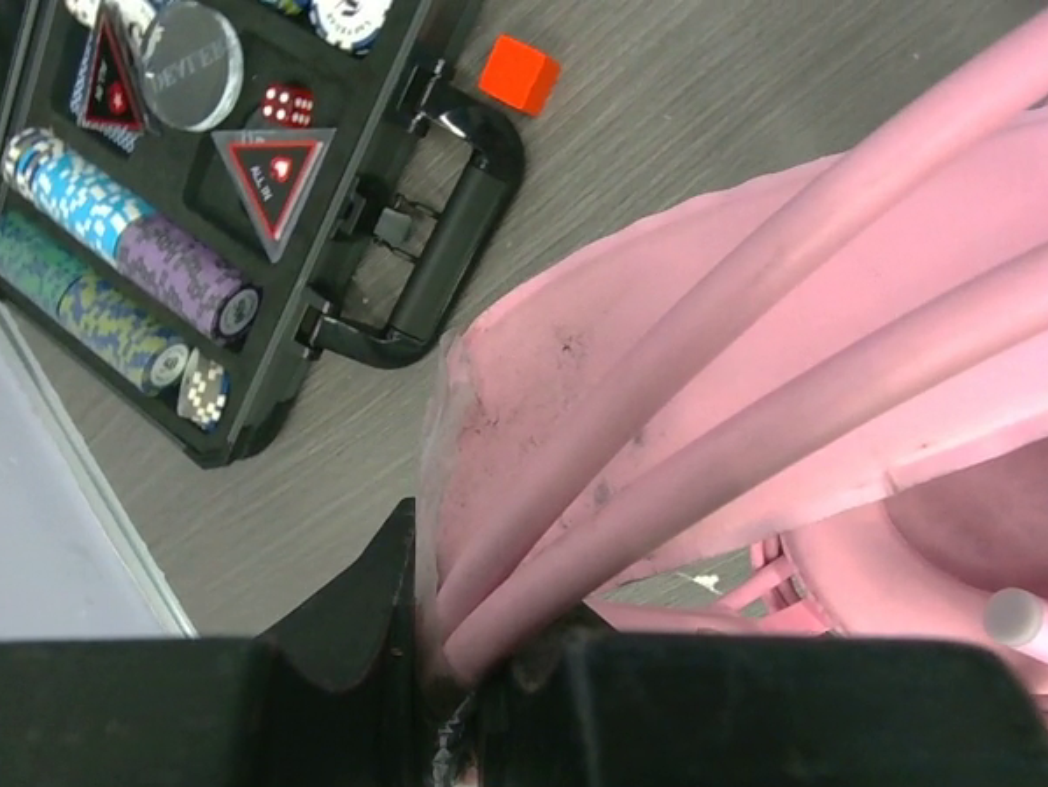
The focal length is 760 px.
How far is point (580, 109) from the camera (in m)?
0.351
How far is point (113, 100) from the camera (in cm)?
38.5
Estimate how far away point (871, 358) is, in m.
0.076
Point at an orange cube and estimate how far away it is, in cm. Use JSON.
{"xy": [519, 74], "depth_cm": 33.6}
